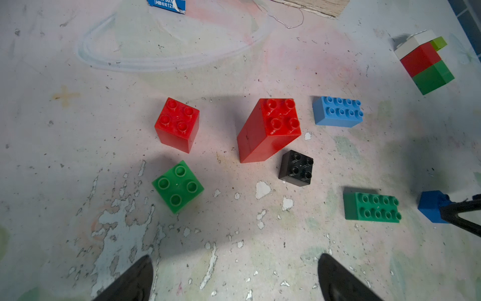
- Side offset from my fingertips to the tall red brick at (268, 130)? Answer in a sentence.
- Measured sideways from the fingers, the position of the tall red brick at (268, 130) is 2.6 cm to the right.
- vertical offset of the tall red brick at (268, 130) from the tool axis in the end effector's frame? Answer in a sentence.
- The up/down offset of the tall red brick at (268, 130) from the tool axis, in the tool frame, is 4.8 cm up.
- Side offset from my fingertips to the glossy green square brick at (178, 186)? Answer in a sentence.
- Measured sideways from the fingers, the position of the glossy green square brick at (178, 186) is 4.9 cm to the left.
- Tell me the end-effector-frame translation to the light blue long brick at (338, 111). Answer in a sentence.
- Measured from the fingertips in gripper coordinates, the light blue long brick at (338, 111) lies 13.9 cm to the right, 4.1 cm up and 16.8 cm forward.
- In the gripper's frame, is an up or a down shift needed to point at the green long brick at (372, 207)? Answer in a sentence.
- In the gripper's frame, the vertical direction toward the green long brick at (372, 207) is down.
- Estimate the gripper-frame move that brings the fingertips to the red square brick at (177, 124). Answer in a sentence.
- Using the gripper's own axes, the move from the fingertips to the red square brick at (177, 124) is 5.4 cm to the left, 4.5 cm up and 9.2 cm forward.
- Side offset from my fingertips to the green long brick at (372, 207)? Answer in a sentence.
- Measured sideways from the fingers, the position of the green long brick at (372, 207) is 17.1 cm to the right.
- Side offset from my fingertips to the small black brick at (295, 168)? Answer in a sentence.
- Measured sideways from the fingers, the position of the small black brick at (295, 168) is 6.9 cm to the right.
